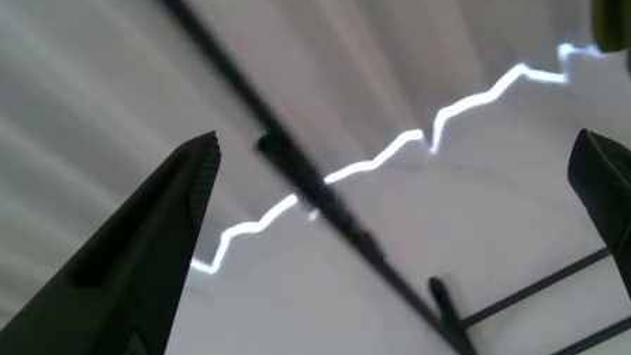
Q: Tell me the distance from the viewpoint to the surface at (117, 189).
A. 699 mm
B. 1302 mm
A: B
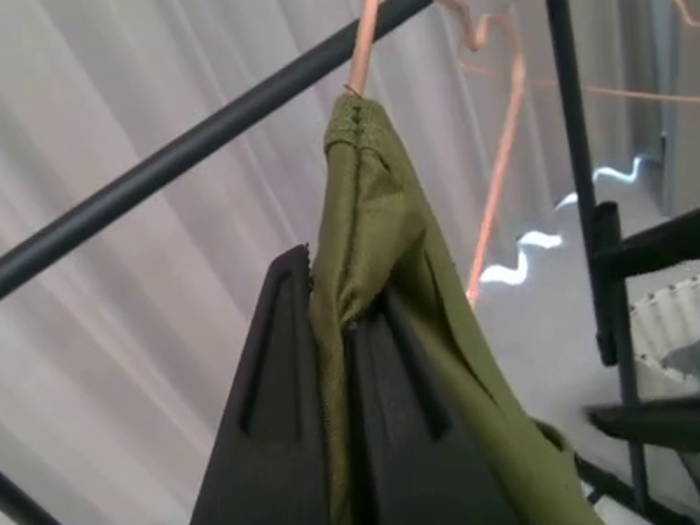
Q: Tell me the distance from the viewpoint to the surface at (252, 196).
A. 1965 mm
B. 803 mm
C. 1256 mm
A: C
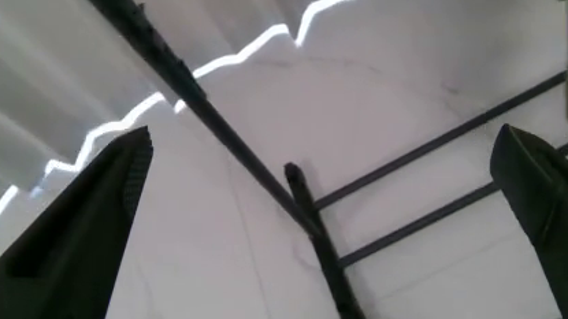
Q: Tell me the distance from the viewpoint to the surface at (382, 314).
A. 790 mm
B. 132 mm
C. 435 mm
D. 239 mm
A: A
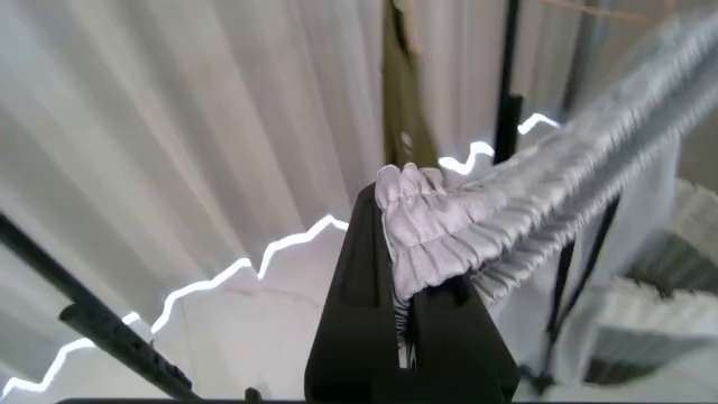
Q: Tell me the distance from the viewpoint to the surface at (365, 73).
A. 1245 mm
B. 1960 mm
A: A
